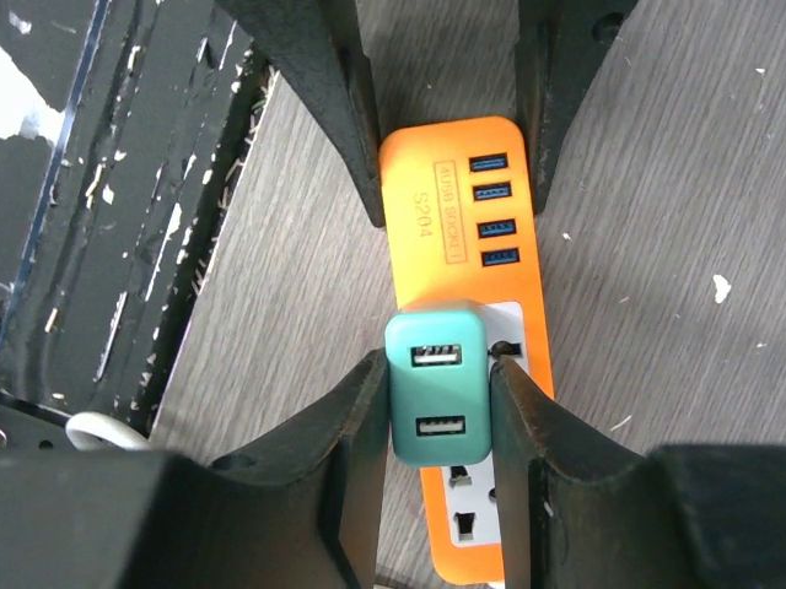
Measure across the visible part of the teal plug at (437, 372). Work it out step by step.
True span ≈ 4.0 cm
Endpoints: (433, 308), (444, 465)
Apparent span = √((444 - 433)² + (465 - 308)²) = 157 px
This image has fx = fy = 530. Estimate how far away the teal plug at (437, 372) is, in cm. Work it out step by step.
Depth = focal length · true span / apparent span = 530 · 4.0 / 157 = 13.5 cm
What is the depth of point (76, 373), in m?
0.21
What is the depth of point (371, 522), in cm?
10.7
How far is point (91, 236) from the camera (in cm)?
21.0
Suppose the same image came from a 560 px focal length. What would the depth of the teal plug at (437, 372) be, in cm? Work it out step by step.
Depth = focal length · true span / apparent span = 560 · 4.0 / 157 = 14.3 cm
